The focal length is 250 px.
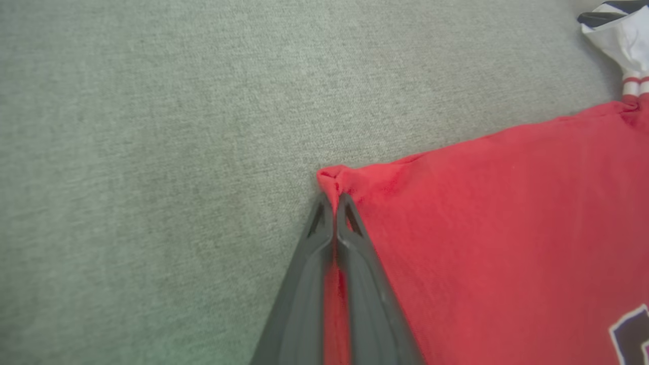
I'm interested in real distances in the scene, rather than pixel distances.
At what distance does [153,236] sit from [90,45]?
0.09 meters

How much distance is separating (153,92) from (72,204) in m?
0.05

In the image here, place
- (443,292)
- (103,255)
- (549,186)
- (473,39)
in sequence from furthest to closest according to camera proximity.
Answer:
(473,39), (549,186), (443,292), (103,255)

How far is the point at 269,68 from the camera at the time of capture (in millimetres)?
113

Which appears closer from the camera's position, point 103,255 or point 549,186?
point 103,255

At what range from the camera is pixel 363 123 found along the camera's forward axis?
0.12m

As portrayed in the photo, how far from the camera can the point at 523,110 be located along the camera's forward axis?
0.15m

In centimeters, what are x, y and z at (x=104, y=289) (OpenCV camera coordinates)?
(-6.8, 3.0, 7.2)

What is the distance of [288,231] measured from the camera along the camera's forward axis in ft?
0.30

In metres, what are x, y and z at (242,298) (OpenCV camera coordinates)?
(-0.028, 0.036, 0.081)

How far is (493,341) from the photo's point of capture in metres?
0.09

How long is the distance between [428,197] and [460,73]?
0.09m

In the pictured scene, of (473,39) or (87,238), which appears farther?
(473,39)

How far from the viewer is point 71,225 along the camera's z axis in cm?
7.5

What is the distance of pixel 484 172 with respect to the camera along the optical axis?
0.382ft

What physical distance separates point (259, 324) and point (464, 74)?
0.571ft

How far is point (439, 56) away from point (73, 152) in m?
0.19

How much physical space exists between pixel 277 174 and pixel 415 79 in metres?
0.10

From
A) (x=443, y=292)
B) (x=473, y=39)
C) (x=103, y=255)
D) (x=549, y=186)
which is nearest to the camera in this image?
(x=103, y=255)

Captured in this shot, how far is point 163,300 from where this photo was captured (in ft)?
0.25

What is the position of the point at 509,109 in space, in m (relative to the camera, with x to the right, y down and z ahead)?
(0.113, -0.050, 0.145)

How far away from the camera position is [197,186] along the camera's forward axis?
88 millimetres
